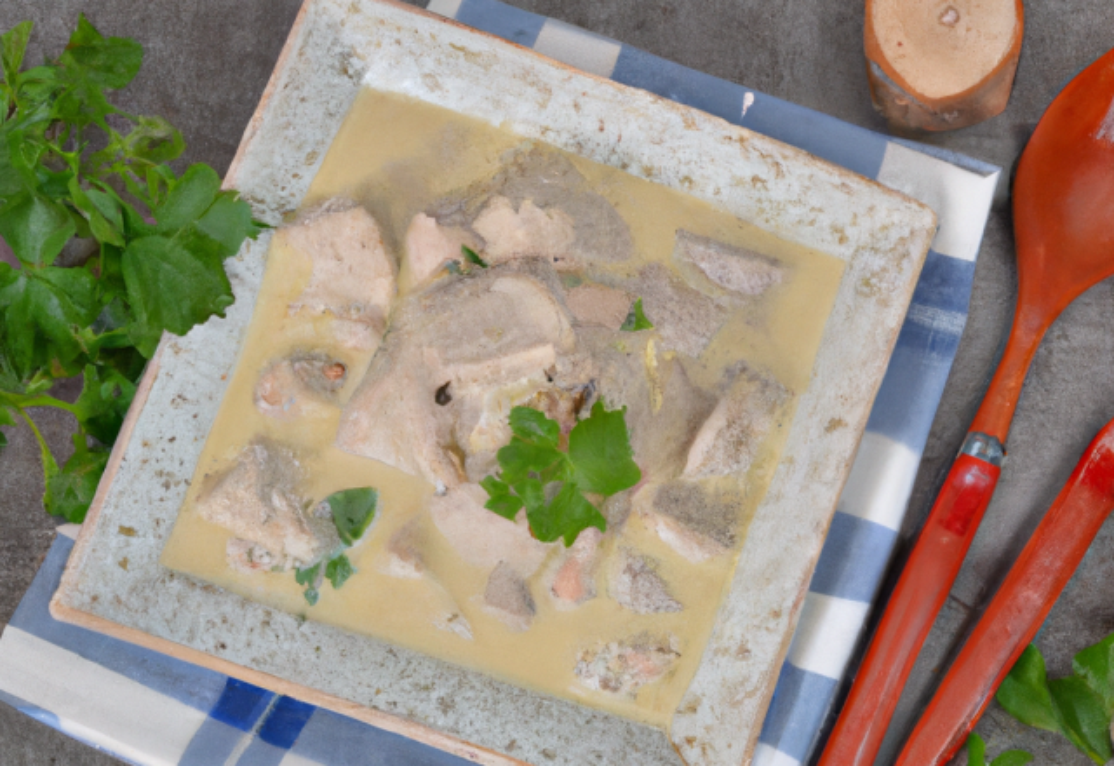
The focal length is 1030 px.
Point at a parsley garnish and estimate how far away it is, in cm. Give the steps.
Pixel: (561, 470)
Edge pixels: (486, 507), (629, 439)
Size in pixels = sqrt((629 - 486)^2 + (507 - 439)^2) = 158 px
Physical size: about 4.4 cm
Distance = focal length * physical size / size in pixels = 1030 * 4.4 / 158 = 28.7 cm
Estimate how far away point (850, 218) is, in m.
0.333
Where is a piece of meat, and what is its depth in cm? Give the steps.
Pixel: (456, 371)
Edge pixels: (364, 456), (554, 275)
Size in pixels = sqrt((554 - 364)^2 + (456 - 275)^2) = 262 px
Physical size: about 8.2 cm
Distance = focal length * physical size / size in pixels = 1030 * 8.2 / 262 = 32.2 cm
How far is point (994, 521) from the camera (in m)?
0.368
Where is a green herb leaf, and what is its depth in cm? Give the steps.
Pixel: (173, 288)
Edge pixels: (133, 338), (202, 248)
Size in pixels = sqrt((202 - 133)^2 + (338 - 248)^2) = 113 px
Physical size: about 3.1 cm
Distance = focal length * physical size / size in pixels = 1030 * 3.1 / 113 = 28.3 cm
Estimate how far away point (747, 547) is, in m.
0.339
